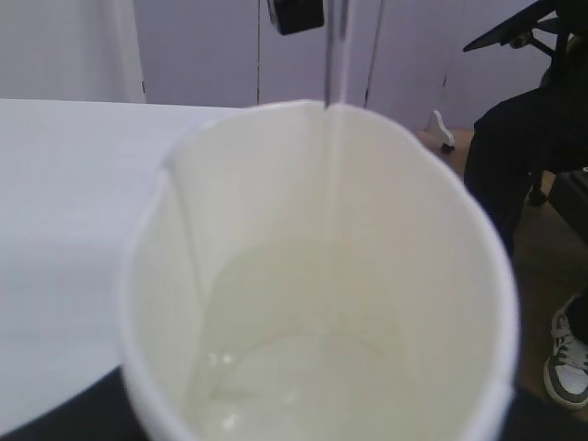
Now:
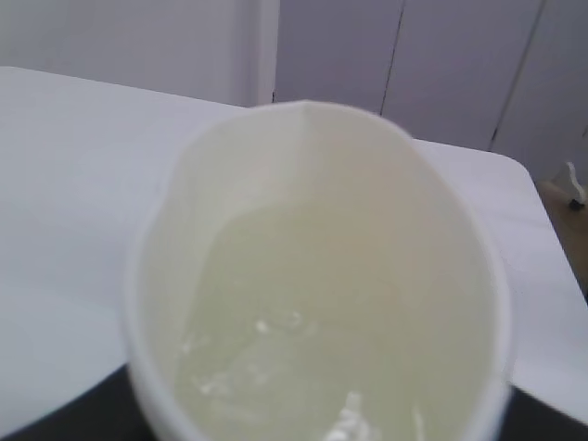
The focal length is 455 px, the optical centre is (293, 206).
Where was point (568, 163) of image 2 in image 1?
[434, 112]
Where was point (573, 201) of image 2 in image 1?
[444, 145]
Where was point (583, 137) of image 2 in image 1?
[443, 86]
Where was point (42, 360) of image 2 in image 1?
out of view
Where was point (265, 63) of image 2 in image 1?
[126, 53]
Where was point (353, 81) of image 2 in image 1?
[224, 61]
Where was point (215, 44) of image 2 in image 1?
[60, 40]
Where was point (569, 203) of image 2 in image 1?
[441, 147]
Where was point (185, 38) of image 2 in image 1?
[20, 37]
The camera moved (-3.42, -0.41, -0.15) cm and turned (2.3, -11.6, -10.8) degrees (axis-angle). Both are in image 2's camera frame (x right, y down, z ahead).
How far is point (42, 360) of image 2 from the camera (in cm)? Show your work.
In image 1: out of view, so can't triangulate
Depth by eye ≈ 20.8 cm
